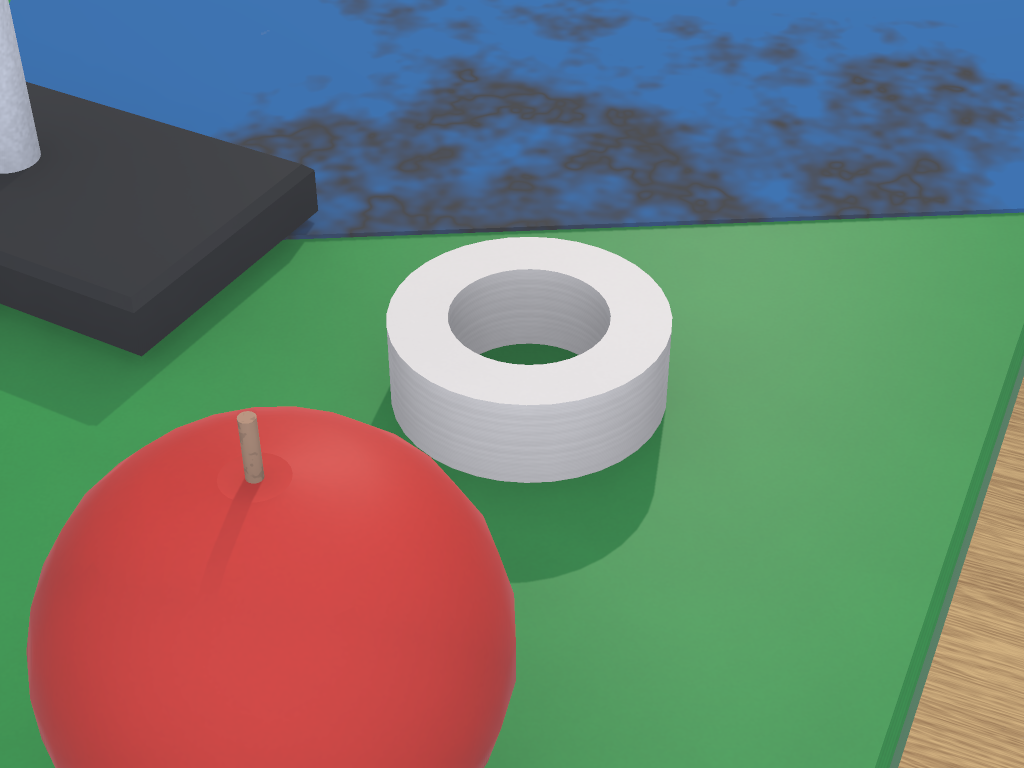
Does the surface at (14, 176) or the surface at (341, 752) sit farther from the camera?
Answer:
surface at (14, 176)
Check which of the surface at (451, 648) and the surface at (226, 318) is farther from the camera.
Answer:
surface at (226, 318)
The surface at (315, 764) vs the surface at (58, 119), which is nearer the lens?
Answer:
surface at (315, 764)
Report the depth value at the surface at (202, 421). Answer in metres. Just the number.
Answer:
0.226
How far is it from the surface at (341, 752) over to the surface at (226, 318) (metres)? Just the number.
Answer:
0.164
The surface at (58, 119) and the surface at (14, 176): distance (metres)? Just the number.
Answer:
0.027
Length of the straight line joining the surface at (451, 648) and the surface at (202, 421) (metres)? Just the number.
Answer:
0.050
